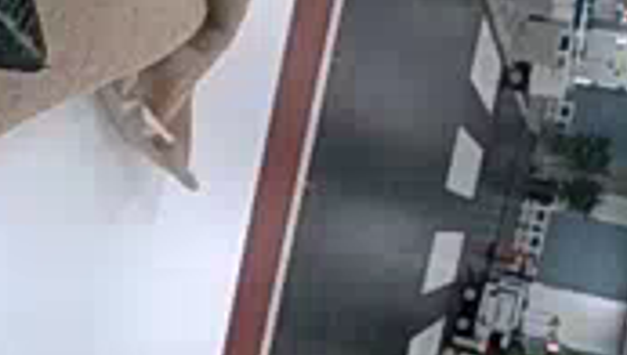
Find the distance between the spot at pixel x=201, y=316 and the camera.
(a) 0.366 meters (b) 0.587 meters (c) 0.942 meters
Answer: b
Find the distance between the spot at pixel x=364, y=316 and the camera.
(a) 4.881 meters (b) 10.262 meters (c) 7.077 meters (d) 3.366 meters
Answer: a
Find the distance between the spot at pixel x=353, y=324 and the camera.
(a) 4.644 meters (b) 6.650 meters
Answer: a
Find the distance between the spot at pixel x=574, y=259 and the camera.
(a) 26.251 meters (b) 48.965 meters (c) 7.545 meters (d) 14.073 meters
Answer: d
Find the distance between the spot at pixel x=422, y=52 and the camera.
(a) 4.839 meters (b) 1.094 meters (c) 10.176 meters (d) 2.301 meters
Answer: a
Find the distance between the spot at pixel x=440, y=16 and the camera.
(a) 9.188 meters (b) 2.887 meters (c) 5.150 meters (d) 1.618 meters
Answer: c
